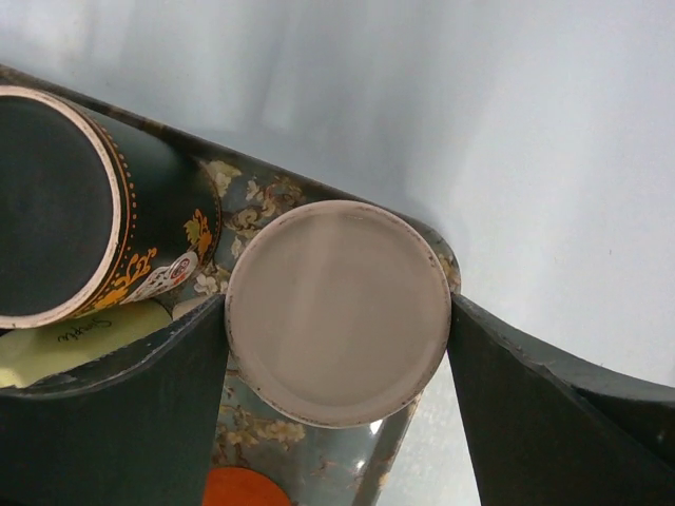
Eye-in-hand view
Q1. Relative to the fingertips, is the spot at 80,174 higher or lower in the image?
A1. higher

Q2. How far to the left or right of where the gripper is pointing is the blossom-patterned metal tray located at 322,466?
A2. left by 0.5in

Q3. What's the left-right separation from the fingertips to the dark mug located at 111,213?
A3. left by 3.7in

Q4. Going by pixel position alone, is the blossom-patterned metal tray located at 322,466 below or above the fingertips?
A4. below

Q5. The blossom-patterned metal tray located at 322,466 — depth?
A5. 11.3in

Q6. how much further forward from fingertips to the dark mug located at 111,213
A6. 1.5in

